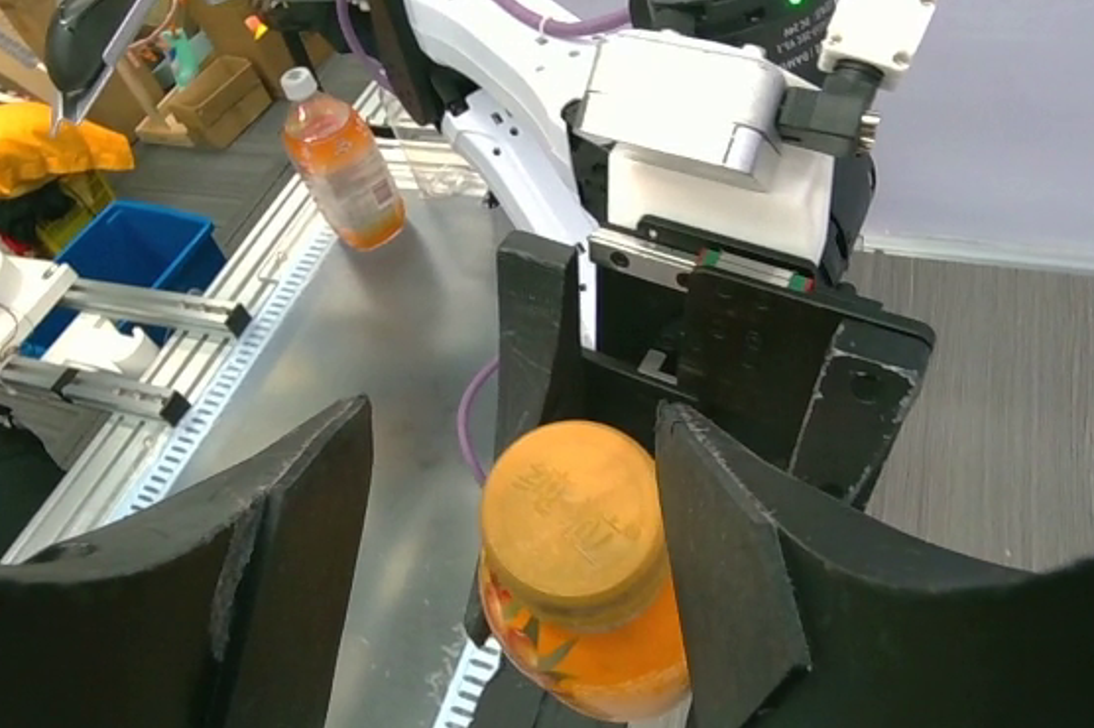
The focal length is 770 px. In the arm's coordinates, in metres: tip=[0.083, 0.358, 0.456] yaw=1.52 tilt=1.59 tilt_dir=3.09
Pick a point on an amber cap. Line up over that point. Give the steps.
Amber cap: at (571, 508)
Spot straight below the gripper: (521, 444)
Gap right in the image ~ 0.010 m
Gap up in the image ~ -0.014 m
Image right, in the arm's axes = (cos(yaw), sin(yaw)) = (cos(1.52), sin(1.52)) = (0.051, 0.999)
Image up, in the arm's axes = (-sin(yaw), cos(yaw)) = (-0.999, 0.051)
Move = gap right * image right + gap up * image up = 0.010 * (0.051, 0.999) + (-0.014) * (-0.999, 0.051) = (0.014, 0.009) m
New position = tip + move = (0.083, 0.358) + (0.014, 0.009) = (0.097, 0.367) m
Distance to move = sqrt(0.014**2 + 0.009**2) = 0.017 m
Lined up before moving (within 0.02 m)? 0.017 < 0.02, so yes
